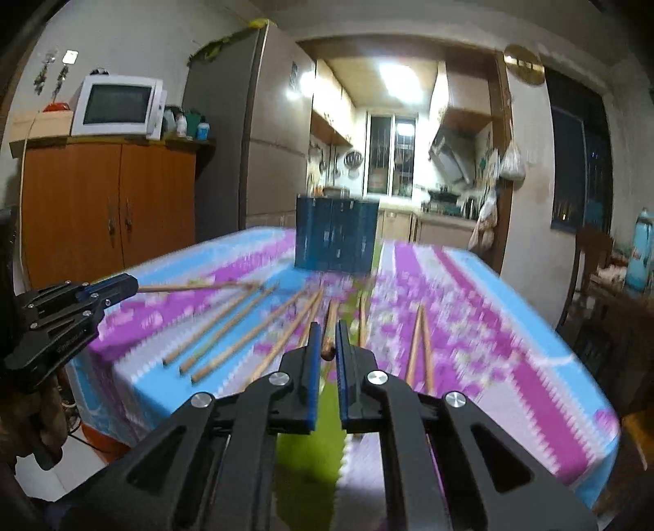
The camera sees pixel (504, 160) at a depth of 1.145 meters.
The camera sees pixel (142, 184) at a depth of 0.726 meters.
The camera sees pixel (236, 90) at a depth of 0.909 meters.
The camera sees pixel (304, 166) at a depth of 1.424 meters.
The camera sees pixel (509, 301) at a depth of 0.364 meters.
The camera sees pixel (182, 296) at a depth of 0.317 meters.
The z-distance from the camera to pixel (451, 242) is 1.660 meters.
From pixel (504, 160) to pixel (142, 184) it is 1.868 meters.
